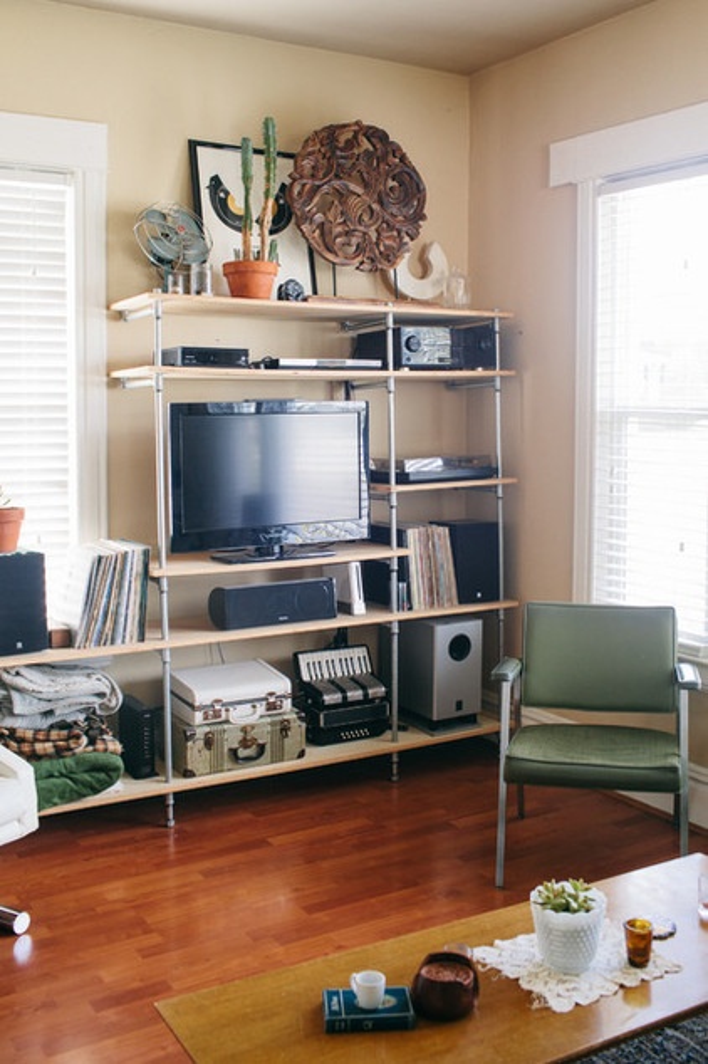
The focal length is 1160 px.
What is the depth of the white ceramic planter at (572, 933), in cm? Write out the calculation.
Edges: (571, 878), (571, 976)
Real size ≈ 17.9 cm
Apparent size = 976 - 878 = 98 px
Depth = focal length * real size / apparent size = 1160 * 17.9 / 98 = 211.9 cm
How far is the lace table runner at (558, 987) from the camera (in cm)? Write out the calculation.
Edges: (472, 950), (678, 970)
Real size ≈ 38.5 cm
Apparent size = sqrt((678 - 472)^2 + (970 - 950)^2) = 207 px
Depth = focal length * real size / apparent size = 1160 * 38.5 / 207 = 215.7 cm
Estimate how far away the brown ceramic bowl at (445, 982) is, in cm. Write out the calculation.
Edges: (445, 950), (445, 1022)
Real size ≈ 12.5 cm
Apparent size = 1022 - 950 = 72 px
Depth = focal length * real size / apparent size = 1160 * 12.5 / 72 = 201.4 cm
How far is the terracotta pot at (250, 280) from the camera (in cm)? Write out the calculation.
Edges: (222, 273), (277, 273)
Real size ≈ 18.4 cm
Apparent size = 277 - 222 = 55 px
Depth = focal length * real size / apparent size = 1160 * 18.4 / 55 = 388.1 cm
